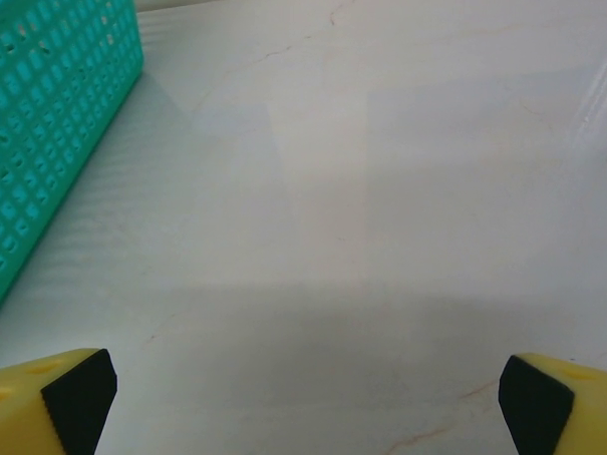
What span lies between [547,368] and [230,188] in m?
0.176

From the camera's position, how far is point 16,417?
6.5 cm

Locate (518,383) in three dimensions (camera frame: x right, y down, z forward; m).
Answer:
(0.048, 0.035, 0.087)

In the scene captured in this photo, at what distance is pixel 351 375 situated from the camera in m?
0.152

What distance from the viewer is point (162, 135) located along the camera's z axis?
0.852ft

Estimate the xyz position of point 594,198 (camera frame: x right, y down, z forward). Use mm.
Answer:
(139, -14, 188)

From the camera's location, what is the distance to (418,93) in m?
0.255

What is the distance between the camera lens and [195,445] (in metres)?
0.143

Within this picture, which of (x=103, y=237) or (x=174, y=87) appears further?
(x=174, y=87)

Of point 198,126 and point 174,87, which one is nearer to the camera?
point 198,126

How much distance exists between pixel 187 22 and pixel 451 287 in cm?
33.5

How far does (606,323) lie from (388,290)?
3.28 inches

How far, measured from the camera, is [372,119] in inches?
9.61

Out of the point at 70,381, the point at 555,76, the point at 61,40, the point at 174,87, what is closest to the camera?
the point at 70,381

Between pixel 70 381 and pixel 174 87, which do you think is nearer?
pixel 70 381

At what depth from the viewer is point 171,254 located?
7.82 inches

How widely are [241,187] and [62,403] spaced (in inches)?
6.16

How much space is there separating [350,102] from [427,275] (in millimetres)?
135

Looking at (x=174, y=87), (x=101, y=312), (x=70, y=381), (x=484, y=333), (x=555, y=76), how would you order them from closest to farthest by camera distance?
(x=70, y=381)
(x=484, y=333)
(x=101, y=312)
(x=555, y=76)
(x=174, y=87)

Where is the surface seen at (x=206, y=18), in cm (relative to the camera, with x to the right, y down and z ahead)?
(-9.0, -19.2, 36.1)

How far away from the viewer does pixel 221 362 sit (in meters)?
0.161

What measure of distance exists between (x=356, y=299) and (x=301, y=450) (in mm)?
63

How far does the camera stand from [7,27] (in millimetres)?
165
